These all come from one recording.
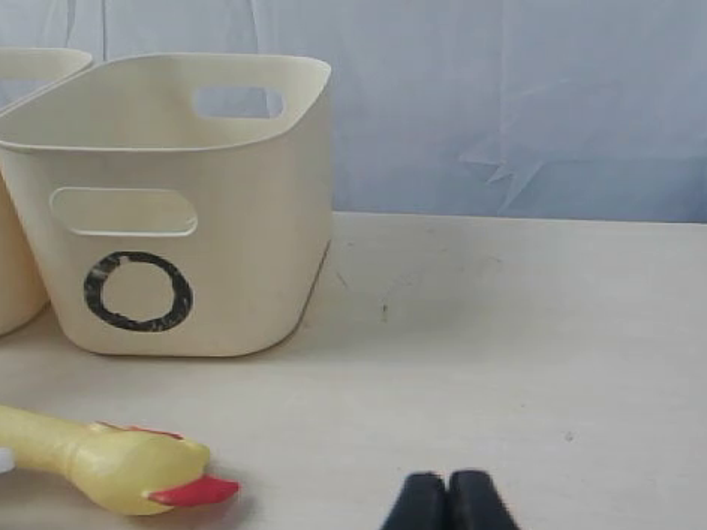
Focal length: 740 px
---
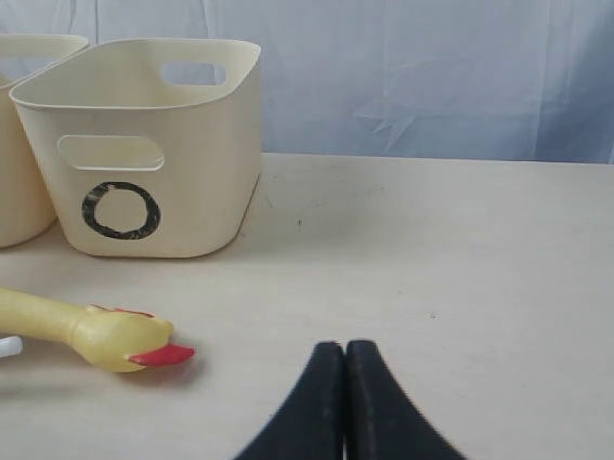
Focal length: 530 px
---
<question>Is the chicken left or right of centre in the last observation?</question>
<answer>left</answer>
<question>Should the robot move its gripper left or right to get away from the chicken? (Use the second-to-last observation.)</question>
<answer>right</answer>
